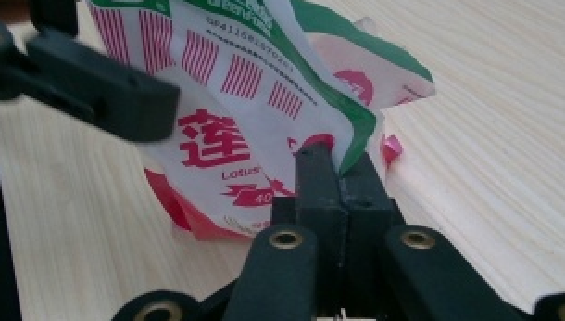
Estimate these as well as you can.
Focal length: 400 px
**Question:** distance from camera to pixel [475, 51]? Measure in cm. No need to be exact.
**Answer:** 32 cm

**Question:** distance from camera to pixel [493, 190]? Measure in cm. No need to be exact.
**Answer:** 25 cm

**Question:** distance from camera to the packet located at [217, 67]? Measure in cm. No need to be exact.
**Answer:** 9 cm

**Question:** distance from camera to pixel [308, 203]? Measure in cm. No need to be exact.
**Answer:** 8 cm

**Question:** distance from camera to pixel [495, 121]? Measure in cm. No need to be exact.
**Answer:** 28 cm

